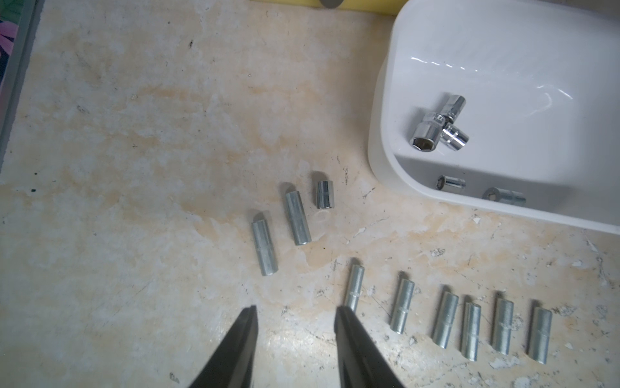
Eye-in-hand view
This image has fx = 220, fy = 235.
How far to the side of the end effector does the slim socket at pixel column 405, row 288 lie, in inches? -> 3.9 inches right
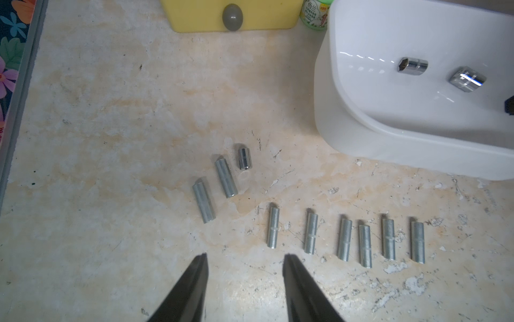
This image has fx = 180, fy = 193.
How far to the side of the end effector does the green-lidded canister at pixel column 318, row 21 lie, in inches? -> 4.1 inches right
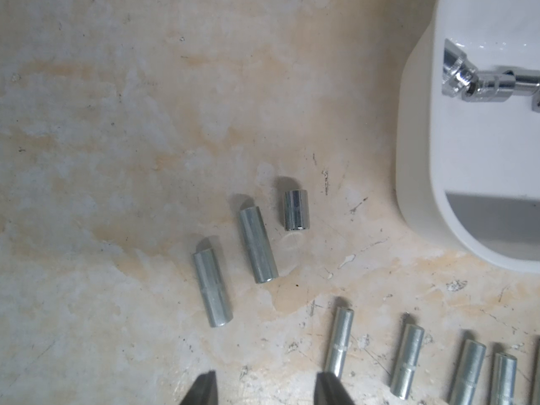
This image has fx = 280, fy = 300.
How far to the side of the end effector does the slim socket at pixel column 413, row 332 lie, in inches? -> 3.8 inches right
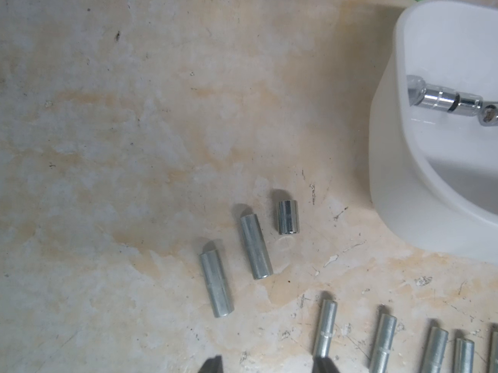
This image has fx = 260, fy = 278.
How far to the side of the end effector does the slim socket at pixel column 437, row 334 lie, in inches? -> 5.2 inches right
